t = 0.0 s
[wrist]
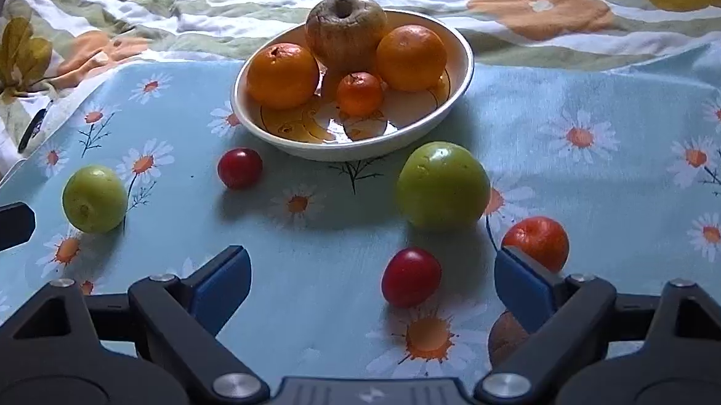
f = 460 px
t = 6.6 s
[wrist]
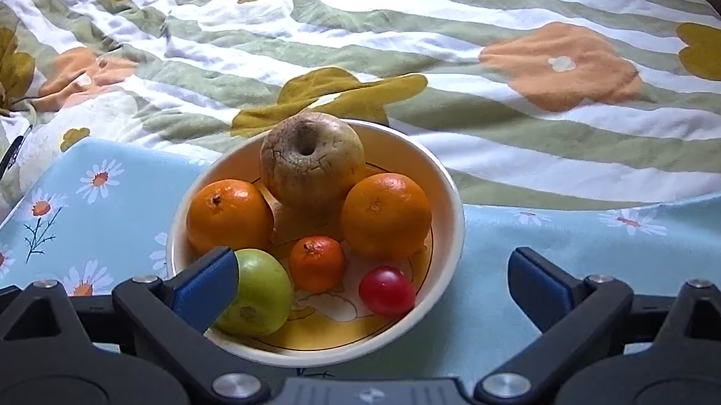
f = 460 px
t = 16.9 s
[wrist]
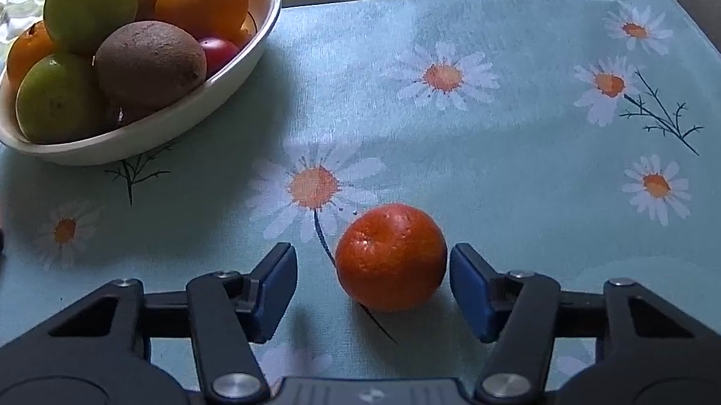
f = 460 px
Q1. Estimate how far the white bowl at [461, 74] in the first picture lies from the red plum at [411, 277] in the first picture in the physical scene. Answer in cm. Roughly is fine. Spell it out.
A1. Eighteen centimetres

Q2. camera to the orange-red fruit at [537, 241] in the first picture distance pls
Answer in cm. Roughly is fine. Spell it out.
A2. Twenty-three centimetres

